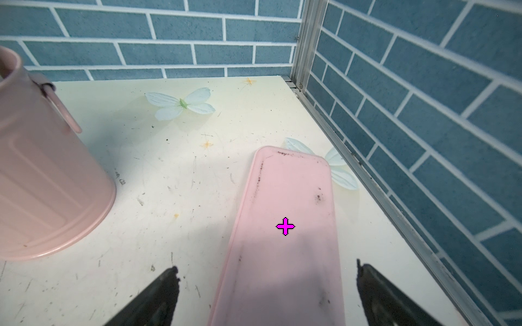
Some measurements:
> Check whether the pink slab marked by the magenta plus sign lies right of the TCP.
Yep
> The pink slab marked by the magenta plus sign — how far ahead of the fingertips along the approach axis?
2.4 inches
